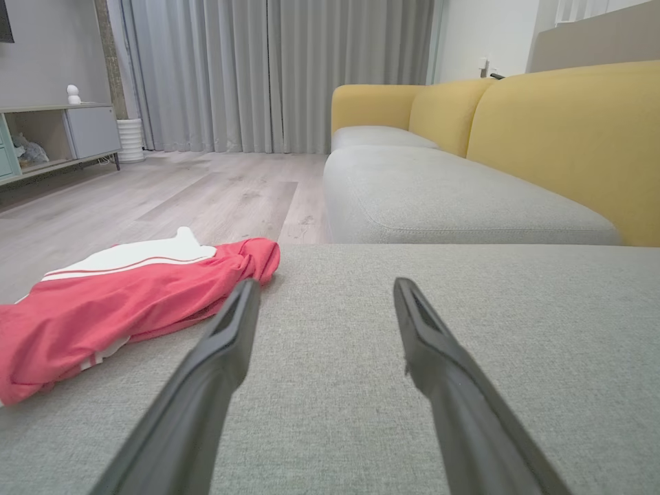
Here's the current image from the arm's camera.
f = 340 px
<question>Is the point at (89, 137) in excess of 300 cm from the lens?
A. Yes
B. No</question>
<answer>B</answer>
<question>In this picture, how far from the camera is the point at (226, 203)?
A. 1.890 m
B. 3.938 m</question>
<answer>A</answer>
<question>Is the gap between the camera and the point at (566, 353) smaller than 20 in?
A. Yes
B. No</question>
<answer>A</answer>
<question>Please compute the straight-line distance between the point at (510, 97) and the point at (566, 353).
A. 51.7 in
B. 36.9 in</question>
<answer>A</answer>
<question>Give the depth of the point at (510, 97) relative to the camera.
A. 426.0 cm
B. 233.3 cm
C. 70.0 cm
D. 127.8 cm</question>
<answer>D</answer>
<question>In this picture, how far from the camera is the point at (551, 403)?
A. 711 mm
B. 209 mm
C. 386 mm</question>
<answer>B</answer>
